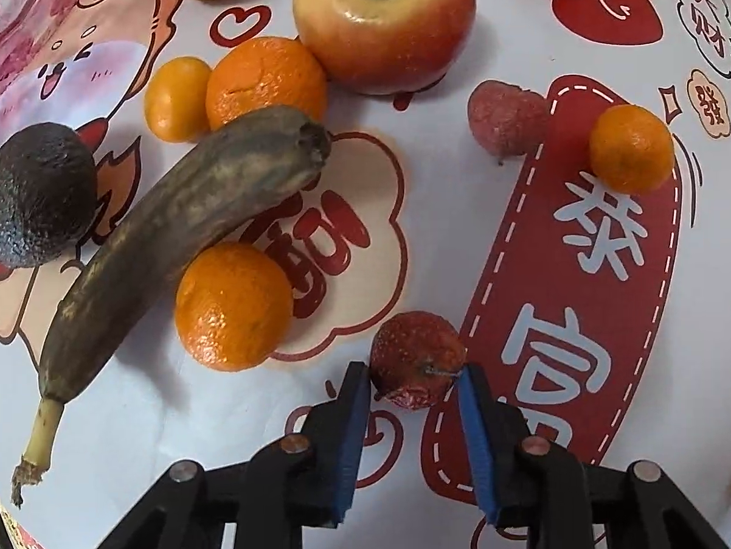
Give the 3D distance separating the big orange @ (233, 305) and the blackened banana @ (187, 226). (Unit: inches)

1.1 in.

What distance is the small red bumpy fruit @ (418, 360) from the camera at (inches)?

4.5 in.

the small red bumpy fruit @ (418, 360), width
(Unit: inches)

1.1 in.

